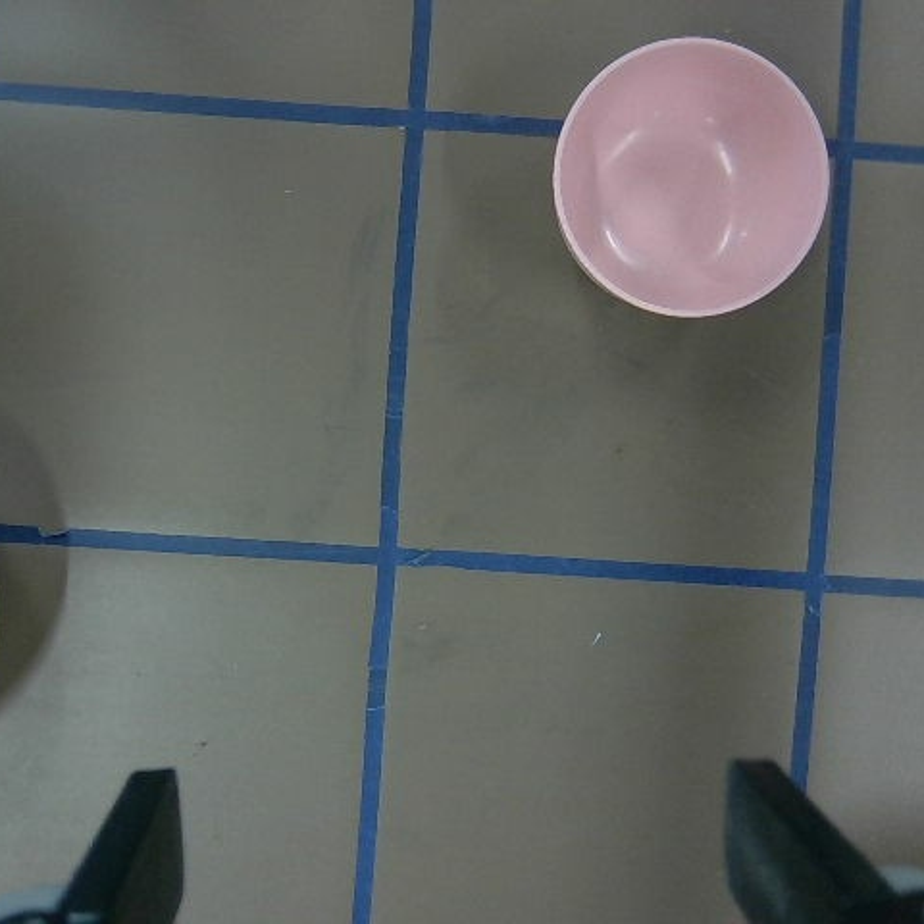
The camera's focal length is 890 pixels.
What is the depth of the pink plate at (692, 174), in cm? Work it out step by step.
True span ≈ 13.7 cm
Opposite edges: (692, 39), (692, 316)
Span in the image = 316 - 39 = 277 px
Depth = focal length × true span / span in the image = 890 × 13.7 / 277 = 44.0 cm
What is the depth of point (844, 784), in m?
0.497
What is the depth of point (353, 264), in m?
0.486
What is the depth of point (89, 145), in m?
0.481
